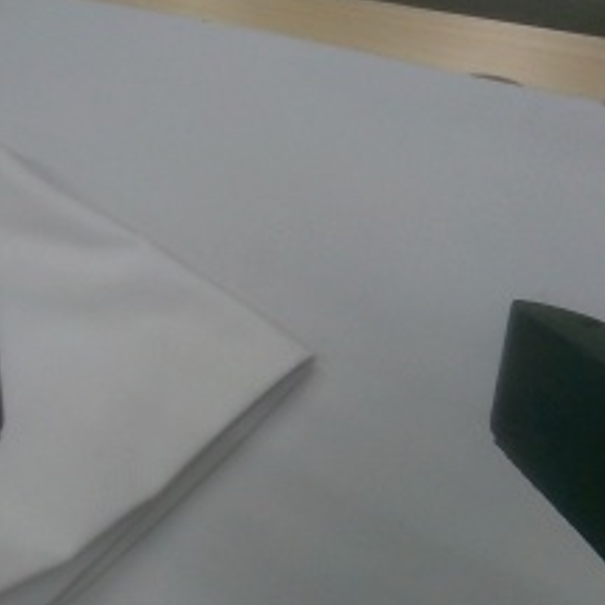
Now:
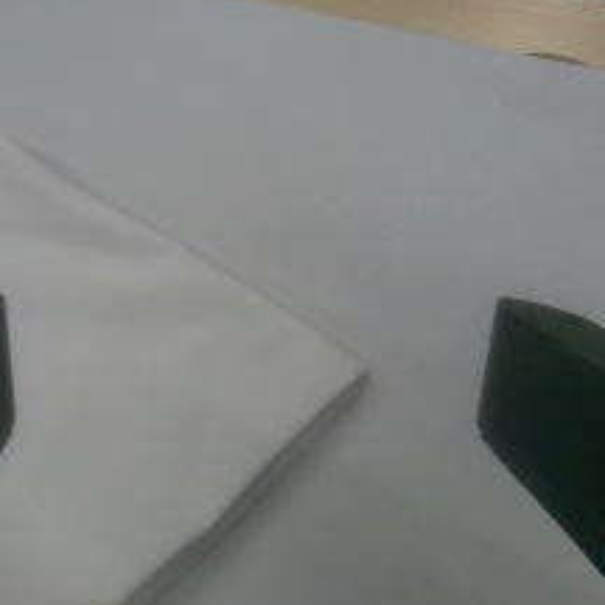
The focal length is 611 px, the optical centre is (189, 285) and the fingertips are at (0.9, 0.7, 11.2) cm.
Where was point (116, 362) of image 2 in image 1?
[86, 347]
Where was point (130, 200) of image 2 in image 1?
[105, 201]
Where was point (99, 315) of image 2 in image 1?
[73, 303]
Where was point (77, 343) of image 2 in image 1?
[51, 328]
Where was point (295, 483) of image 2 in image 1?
[243, 455]
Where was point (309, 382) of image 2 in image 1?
[260, 366]
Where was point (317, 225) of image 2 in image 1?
[278, 228]
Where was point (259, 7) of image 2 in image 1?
[228, 29]
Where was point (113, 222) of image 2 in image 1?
[88, 220]
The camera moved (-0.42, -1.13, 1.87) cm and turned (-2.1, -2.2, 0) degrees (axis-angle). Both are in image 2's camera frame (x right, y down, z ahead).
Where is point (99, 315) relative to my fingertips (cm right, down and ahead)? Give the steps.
Same point in image 1: (73, 303)
Lens distortion: small
With the camera's turn undone = (73, 303) rotated by (2.1, 2.2, 0) degrees = (97, 281)
Shift in y = 281 - 315 = -34 px
Pixels from centre = 281 - 285 = -4 px
Depth = (focal length * move down - pixels from centre * move ahead) / shift = (611 * (-1.13) - (-4) * 1.87) / (-34) = (-690.43 - (-7.48)) / (-34) = -682.95 / (-34) = 20.1 cm
Right of the camera = (x - centre x) * depth / focal length = (99 - 189) * 20.1 / 611 = -3.0 cm
Down from the camera = (y - centre y) * depth / focal length = (315 - 285) * 20.1 / 611 = 1.0 cm
From the fingertips = (right, down, depth) - fingertips = (-3.0, 1.0, 20.1) - (0.9, 0.7, 11.2) = (-3.9, 0.3, 8.9) cm
Between the fingers? no
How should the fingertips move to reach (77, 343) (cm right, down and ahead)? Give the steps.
Same point in image 1: (51, 328)
Lens distortion: small
With the camera's turn undone = (51, 328) rotated by (2.1, 2.2, 0) degrees = (76, 305)
Shift in y = 305 - 343 = -38 px
Pixels from centre = 305 - 285 = 20 px
Depth = (focal length * move down - pixels from centre * move ahead) / shift = (611 * (-1.13) - 20 * 1.87) / (-38) = (-690.43 - 37.4) / (-38) = -727.83 / (-38) = 19.2 cm
Right of the camera = (x - centre x) * depth / focal length = (77 - 189) * 19.2 / 611 = -3.5 cm
Down from the camera = (y - centre y) * depth / focal length = (343 - 285) * 19.2 / 611 = 1.8 cm
From the fingertips = (right, down, depth) - fingertips = (-3.5, 1.8, 19.2) - (0.9, 0.7, 11.2) = (-4.4, 1.1, 8.0) cm
Between the fingers? no
